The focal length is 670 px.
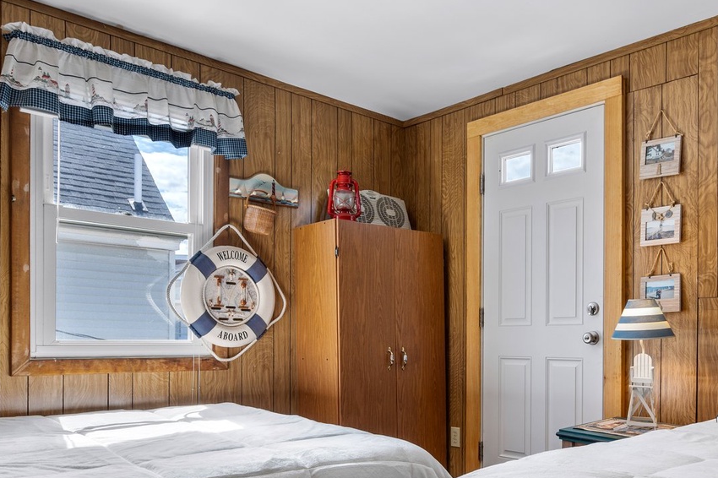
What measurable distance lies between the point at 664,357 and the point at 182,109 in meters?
2.60

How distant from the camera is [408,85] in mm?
3950

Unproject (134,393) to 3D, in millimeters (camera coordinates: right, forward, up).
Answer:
(-1045, 3231, -744)

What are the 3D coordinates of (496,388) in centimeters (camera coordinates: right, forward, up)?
(79, 367, -86)

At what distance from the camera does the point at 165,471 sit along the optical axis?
5.86 feet

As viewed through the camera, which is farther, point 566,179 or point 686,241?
point 566,179

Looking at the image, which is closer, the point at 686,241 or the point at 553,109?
the point at 686,241

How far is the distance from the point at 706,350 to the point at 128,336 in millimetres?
2668

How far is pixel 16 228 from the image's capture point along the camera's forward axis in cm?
302

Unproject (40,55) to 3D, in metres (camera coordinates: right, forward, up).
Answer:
(-1.30, 3.09, 0.75)

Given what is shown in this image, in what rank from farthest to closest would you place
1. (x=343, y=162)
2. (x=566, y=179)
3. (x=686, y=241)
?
(x=343, y=162)
(x=566, y=179)
(x=686, y=241)

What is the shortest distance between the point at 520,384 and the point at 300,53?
82.2 inches

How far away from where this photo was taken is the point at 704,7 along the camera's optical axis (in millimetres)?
2903

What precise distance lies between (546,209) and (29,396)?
8.61 ft

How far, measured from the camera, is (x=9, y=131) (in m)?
3.08

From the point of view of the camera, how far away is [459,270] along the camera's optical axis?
157 inches

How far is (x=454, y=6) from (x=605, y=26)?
0.73 meters

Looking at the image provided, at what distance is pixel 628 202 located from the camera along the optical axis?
10.5 ft

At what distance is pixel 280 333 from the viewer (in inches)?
146

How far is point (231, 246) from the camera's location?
356cm

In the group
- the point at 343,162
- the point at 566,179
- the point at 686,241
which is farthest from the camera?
the point at 343,162

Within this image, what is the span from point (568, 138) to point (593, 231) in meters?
0.54
